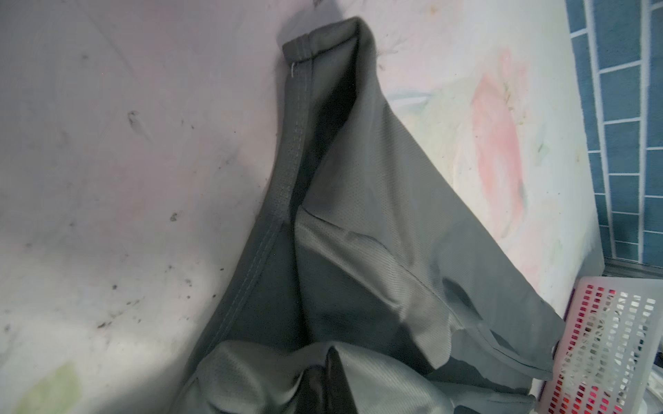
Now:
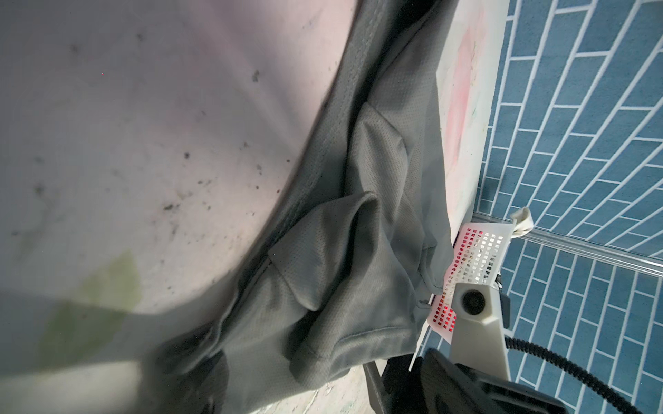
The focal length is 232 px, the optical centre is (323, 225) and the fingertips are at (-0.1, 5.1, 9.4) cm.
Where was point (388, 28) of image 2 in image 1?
[316, 135]
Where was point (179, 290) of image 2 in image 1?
[116, 386]
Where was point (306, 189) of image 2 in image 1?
[245, 290]
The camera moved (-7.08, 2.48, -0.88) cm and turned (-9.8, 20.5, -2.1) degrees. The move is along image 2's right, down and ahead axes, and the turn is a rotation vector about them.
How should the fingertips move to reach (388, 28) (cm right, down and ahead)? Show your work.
Same point in image 1: (316, 135)
Lens distortion: small
With the camera's turn undone = (316, 135) rotated by (9.8, -20.5, 2.1) degrees = (228, 73)
Shift in x = 228 - 388 = -160 px
Pixels from centre = 228 - 323 = -95 px
Depth = (focal length * move right - pixels from centre * move ahead) / shift = (232 * (-7.08) - (-95) * (-0.88)) / (-160) = (-1642.56 - 83.6) / (-160) = -1726.16 / (-160) = 10.8 cm
Right of the camera ≈ 3.0 cm
Down from the camera ≈ -8.6 cm
From the fingertips = (right, down, depth) - fingertips = (3.0, -8.6, 10.8) - (-0.1, 5.1, 9.4) = (3.1, -13.7, 1.4) cm
Would closing now pinch that exact spot? no
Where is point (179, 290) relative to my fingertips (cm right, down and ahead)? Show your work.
Same point in image 1: (116, 386)
Lens distortion: small
With the camera's turn undone = (116, 386) rotated by (9.8, -20.5, 2.1) degrees = (-72, 388)
Shift in x = -72 - 179 = -251 px
Pixels from centre = -72 - 323 = -395 px
Depth = (focal length * move right - pixels from centre * move ahead) / shift = (232 * (-7.08) - (-395) * (-0.88)) / (-251) = (-1642.56 - 347.6) / (-251) = -1990.16 / (-251) = 7.9 cm
Right of the camera = (x - centre x) * depth / focal length = (179 - 323) * 7.9 / 232 = -4.9 cm
Down from the camera = (y - centre y) * depth / focal length = (290 - 225) * 7.9 / 232 = 2.2 cm
From the fingertips = (right, down, depth) - fingertips = (-4.9, 2.2, 7.9) - (-0.1, 5.1, 9.4) = (-4.8, -2.9, -1.5) cm
Would closing now pinch that exact spot? no
